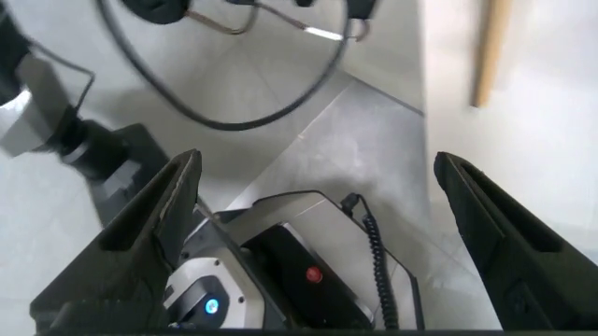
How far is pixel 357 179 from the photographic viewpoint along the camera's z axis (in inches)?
34.75

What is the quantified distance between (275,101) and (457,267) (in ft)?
1.978

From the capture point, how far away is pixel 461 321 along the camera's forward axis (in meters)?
0.623

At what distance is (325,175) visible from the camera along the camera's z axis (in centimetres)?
93.4

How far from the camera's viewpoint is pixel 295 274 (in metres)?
0.619

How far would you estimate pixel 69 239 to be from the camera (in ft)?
2.425

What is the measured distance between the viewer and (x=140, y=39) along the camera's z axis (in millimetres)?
576

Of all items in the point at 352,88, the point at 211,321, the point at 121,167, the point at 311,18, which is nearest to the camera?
the point at 211,321

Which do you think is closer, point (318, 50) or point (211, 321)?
point (211, 321)

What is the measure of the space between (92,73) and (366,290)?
67.5 cm

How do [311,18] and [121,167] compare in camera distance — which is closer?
[121,167]

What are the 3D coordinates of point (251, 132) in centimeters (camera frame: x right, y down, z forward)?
(-13.2, -10.4, 88.4)

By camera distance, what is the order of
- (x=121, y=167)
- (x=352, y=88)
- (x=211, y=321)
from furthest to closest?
1. (x=352, y=88)
2. (x=121, y=167)
3. (x=211, y=321)

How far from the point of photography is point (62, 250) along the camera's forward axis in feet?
2.447

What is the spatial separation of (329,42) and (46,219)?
0.796 metres

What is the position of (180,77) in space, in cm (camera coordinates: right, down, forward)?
(-25.3, -19.8, 66.4)

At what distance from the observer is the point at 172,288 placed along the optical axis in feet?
1.382

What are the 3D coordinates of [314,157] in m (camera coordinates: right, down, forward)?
(0.053, -0.035, 0.978)

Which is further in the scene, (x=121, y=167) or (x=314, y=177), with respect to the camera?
(x=314, y=177)

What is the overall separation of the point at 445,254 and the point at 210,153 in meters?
0.643

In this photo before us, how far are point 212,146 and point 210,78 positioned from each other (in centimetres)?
20.2

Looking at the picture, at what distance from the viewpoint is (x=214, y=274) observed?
1.351ft

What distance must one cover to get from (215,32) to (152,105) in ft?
0.699
